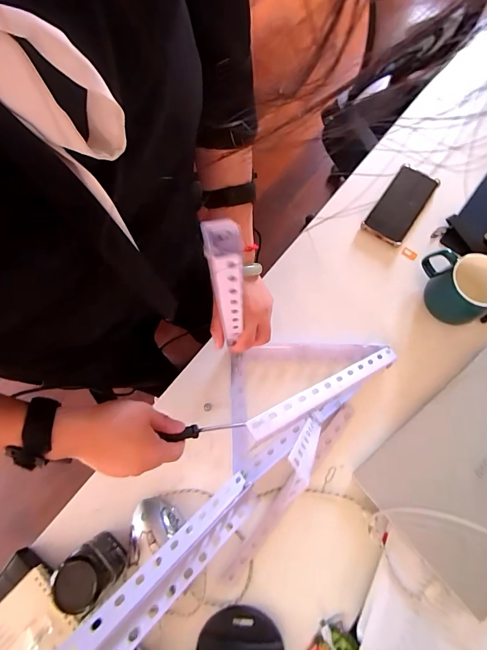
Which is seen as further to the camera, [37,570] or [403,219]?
[403,219]

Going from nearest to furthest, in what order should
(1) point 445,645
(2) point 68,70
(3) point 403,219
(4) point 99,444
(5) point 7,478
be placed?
(2) point 68,70
(4) point 99,444
(1) point 445,645
(3) point 403,219
(5) point 7,478

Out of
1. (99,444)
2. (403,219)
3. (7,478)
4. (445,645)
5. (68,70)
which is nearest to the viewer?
(68,70)

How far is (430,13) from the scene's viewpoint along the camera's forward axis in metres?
1.394

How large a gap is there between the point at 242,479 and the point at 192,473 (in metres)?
0.078

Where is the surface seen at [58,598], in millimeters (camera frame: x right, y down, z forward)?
(-213, 315, 409)

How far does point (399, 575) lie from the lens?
472mm

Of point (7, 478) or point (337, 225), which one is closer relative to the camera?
point (337, 225)

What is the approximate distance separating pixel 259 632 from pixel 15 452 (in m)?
0.390

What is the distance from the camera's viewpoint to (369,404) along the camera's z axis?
555 mm

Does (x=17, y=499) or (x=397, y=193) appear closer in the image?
(x=397, y=193)

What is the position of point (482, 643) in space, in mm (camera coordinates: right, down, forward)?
(304, 405, 452)

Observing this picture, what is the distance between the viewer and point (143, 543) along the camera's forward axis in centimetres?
46.4

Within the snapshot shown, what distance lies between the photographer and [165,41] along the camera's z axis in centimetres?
20.3

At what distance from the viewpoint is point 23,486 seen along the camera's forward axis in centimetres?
136.7

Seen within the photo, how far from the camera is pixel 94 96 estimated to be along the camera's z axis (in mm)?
165

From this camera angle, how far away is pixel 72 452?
340 millimetres

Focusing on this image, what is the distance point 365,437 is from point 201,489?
10.10 inches

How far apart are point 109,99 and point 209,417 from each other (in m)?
0.454

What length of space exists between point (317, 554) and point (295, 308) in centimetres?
35.7

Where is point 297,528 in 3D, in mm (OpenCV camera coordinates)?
(77, 291, 507)

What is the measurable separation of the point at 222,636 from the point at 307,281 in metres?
0.518

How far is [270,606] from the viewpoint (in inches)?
18.56
